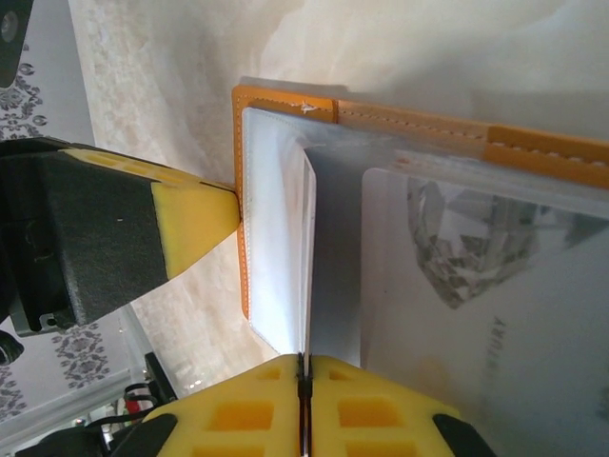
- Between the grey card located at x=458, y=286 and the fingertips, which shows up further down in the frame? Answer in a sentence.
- In the frame, the fingertips appear further down.
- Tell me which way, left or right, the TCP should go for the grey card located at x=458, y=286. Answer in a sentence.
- The grey card located at x=458, y=286 lies to the gripper's right.
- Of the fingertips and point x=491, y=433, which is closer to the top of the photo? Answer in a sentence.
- The fingertips are closer to the top edge than point x=491, y=433.
